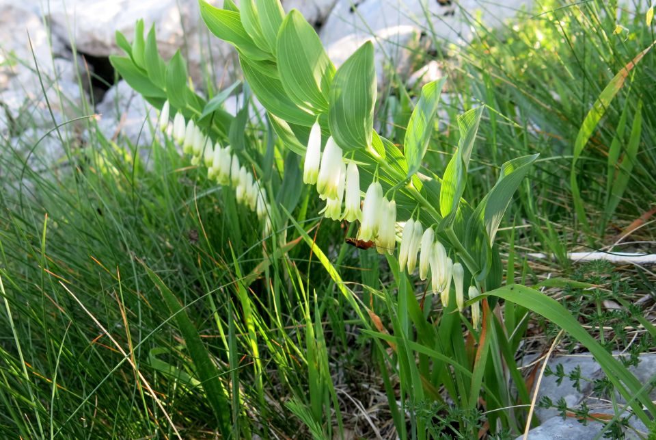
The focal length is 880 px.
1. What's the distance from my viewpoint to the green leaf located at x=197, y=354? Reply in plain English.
From where the picture was taken, the green leaf located at x=197, y=354 is about 354 mm away.
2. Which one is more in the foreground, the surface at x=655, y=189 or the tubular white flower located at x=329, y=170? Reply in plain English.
Of the surface at x=655, y=189 and the tubular white flower located at x=329, y=170, the shallower in depth is the tubular white flower located at x=329, y=170.
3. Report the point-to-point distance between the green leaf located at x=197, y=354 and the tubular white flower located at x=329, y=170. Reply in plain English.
As the crow flies, the green leaf located at x=197, y=354 to the tubular white flower located at x=329, y=170 is 97 mm.
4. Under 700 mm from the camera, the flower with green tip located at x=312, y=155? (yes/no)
yes
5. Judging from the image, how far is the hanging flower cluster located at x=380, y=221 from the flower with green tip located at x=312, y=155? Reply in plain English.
The distance from the hanging flower cluster located at x=380, y=221 to the flower with green tip located at x=312, y=155 is 34 mm.
